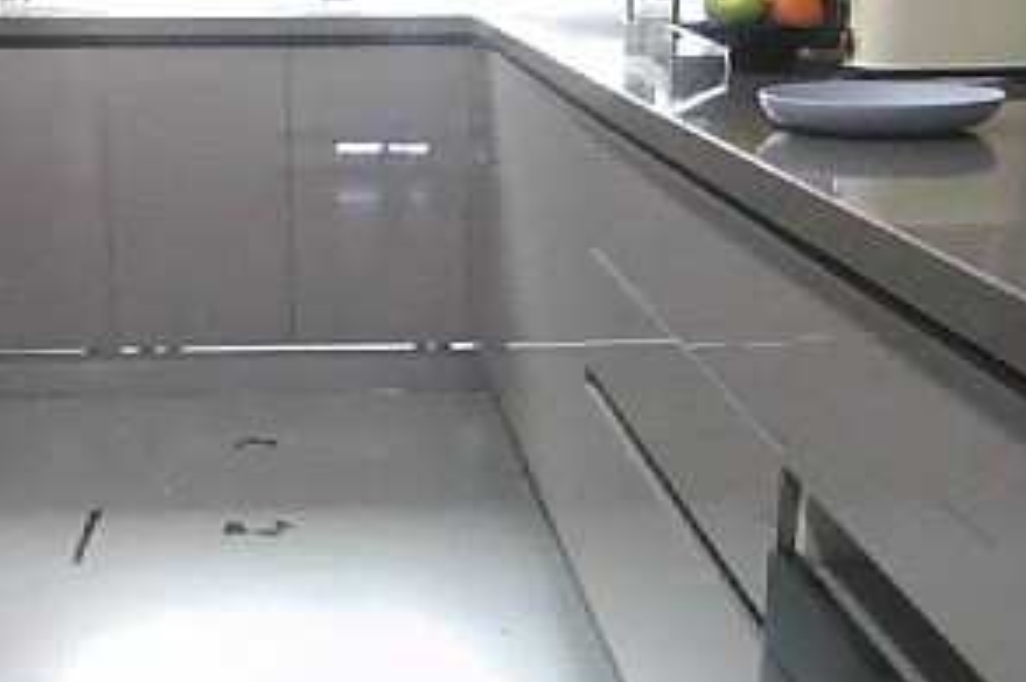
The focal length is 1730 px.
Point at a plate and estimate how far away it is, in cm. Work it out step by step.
Pixel: (880, 103)
Endpoints: (761, 110), (996, 110)
Apparent span = 996 − 761 = 235 px
Physical span ≈ 21.1 cm
Distance from the camera = focal length × physical span ÷ apparent span = 1730 × 21.1 ÷ 235 = 155.3 cm
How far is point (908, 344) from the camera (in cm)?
112.0
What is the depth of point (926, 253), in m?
1.056
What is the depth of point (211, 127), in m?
3.780
